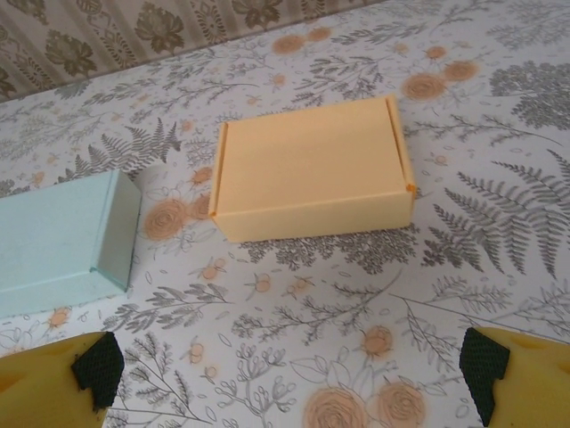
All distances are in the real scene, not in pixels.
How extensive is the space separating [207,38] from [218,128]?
0.666ft

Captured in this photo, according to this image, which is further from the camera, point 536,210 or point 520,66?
point 520,66

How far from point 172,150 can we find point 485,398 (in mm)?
357

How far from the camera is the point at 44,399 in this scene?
65 mm

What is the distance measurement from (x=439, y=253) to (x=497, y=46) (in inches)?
9.71

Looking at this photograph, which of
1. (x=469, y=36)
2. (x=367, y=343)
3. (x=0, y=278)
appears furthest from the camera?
(x=469, y=36)

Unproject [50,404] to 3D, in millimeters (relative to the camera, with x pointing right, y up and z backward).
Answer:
(-46, -37, -67)

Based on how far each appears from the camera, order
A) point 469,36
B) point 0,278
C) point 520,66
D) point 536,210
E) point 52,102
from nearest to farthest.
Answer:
1. point 536,210
2. point 0,278
3. point 520,66
4. point 469,36
5. point 52,102

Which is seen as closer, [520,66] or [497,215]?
[497,215]

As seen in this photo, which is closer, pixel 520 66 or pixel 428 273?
pixel 428 273

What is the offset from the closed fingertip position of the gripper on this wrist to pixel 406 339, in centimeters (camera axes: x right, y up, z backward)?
(7.7, -4.7, -13.5)

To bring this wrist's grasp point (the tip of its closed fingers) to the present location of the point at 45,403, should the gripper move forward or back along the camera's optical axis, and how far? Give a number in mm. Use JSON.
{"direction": "back", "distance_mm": 28}

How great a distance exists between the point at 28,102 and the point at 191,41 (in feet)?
0.817

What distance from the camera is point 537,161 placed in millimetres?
275

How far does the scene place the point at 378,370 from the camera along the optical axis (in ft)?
0.728

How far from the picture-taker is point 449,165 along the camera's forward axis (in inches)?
11.45

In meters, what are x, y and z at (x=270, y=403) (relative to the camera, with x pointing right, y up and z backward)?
(-0.011, -0.123, -0.225)

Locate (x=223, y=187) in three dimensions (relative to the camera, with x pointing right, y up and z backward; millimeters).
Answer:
(-51, 21, -276)

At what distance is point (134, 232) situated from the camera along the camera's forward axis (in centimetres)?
32.3

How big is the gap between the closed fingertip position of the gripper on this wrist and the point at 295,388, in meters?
0.155

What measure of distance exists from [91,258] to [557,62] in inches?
17.53

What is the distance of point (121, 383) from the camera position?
0.253 m

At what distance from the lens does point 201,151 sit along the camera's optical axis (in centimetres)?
36.4

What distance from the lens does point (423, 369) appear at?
21.7cm

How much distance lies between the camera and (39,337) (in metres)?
0.288

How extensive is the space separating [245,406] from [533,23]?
451 mm

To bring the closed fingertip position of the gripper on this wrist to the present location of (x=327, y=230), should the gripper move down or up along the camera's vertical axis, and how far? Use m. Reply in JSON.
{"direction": "up", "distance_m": 0.022}
